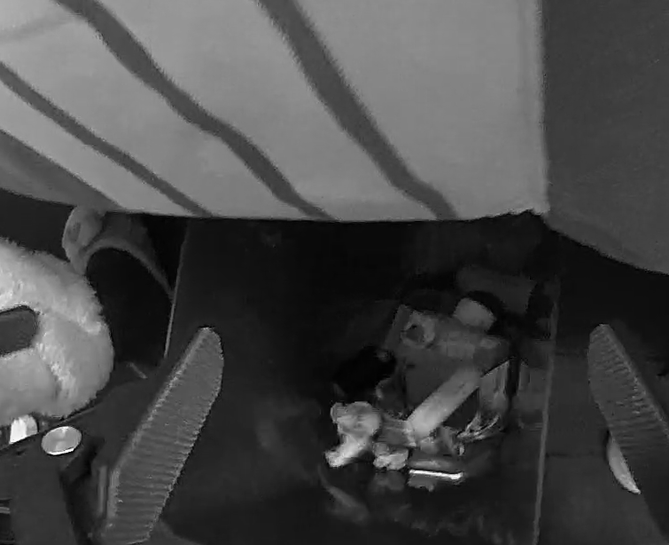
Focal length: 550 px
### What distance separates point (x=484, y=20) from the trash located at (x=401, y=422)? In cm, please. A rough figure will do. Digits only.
39

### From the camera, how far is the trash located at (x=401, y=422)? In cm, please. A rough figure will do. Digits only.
43

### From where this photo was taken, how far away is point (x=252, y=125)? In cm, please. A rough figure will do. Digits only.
15

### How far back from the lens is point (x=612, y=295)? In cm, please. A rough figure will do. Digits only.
40

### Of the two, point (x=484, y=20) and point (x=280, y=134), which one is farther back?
point (x=280, y=134)

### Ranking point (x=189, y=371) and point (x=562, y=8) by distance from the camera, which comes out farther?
point (x=189, y=371)

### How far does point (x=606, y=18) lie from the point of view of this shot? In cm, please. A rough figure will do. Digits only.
7

